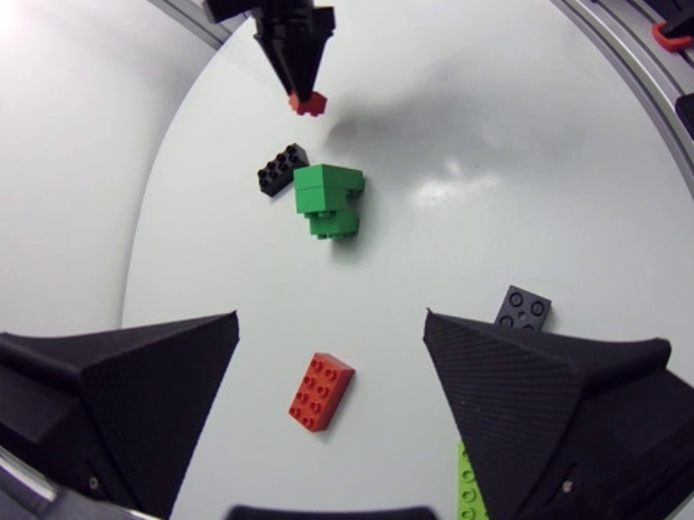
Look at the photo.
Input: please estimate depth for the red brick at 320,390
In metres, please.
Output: About 0.252 metres.
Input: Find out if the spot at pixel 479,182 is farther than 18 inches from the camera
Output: No
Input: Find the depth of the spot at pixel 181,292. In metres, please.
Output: 0.449 metres.
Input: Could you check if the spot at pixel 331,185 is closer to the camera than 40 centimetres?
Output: Yes
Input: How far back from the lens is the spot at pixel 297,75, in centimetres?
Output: 26.2 centimetres or so.
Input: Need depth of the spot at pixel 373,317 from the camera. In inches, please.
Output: It's about 10.5 inches away.
